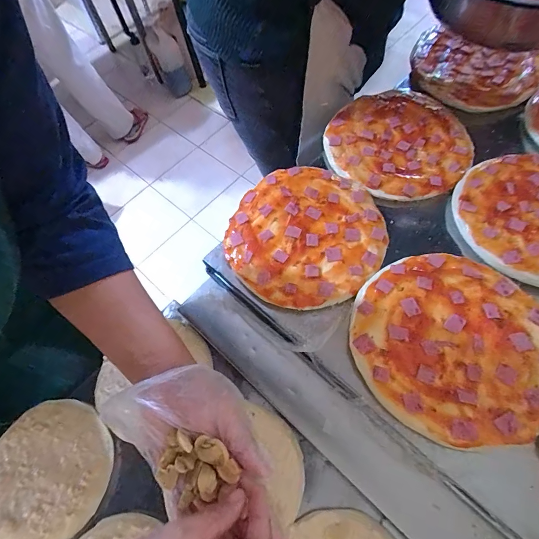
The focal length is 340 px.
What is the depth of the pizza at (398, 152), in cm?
50.3
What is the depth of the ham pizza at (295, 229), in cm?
43.9
